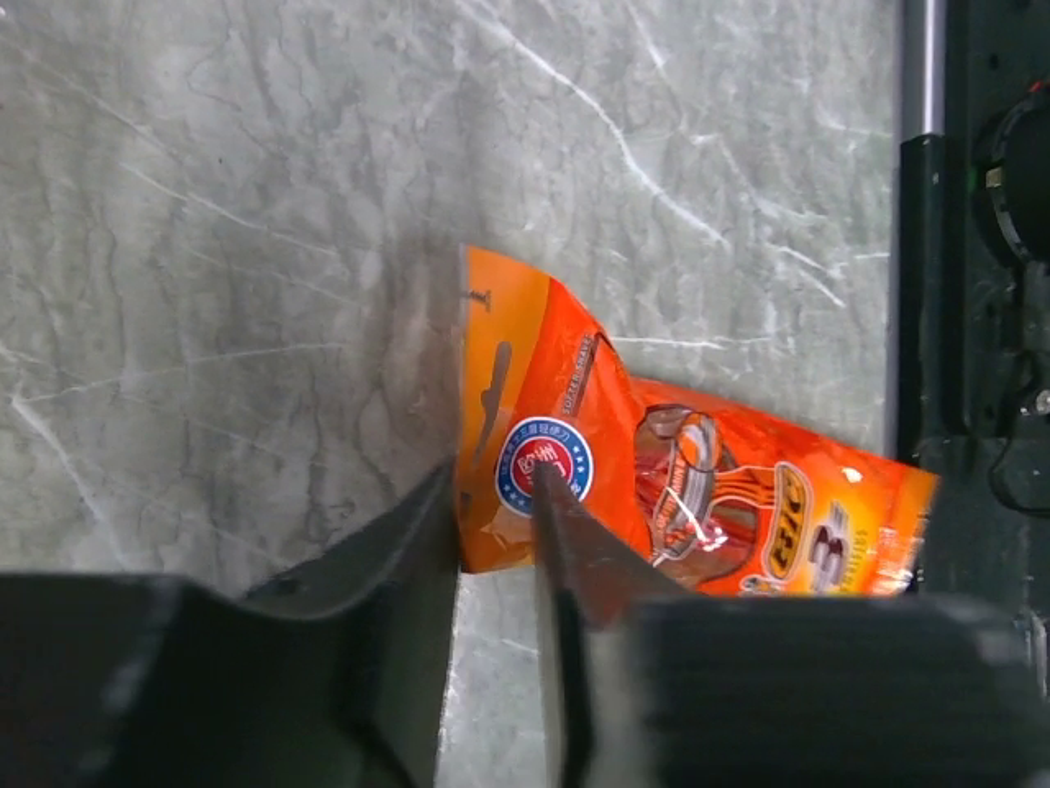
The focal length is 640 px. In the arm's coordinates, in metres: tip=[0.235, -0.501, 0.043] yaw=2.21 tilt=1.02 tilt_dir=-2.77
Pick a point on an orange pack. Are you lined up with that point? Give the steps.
Orange pack: pixel (739, 501)
Going straight down, the gripper lands at: (497, 474)
Error right in the picture: about 0.073 m
Error up in the picture: about -0.008 m
Picture right, in the arm's axes = (cos(yaw), sin(yaw)) = (cos(2.21), sin(2.21)) = (-0.597, 0.803)
Picture up, in the arm's axes = (-sin(yaw), cos(yaw)) = (-0.803, -0.597)
Move = error right * picture right + error up * picture up = 0.073 * (-0.597, 0.803) + (-0.008) * (-0.803, -0.597) = (-0.037, 0.063) m
Target = tip + move = (0.235, -0.501) + (-0.037, 0.063) = (0.198, -0.438) m
Distance to move = sqrt((-0.037)^2 + 0.063^2) = 0.073 m
Lined up (within 0.02 m)? 0.073 >= 0.02, so no
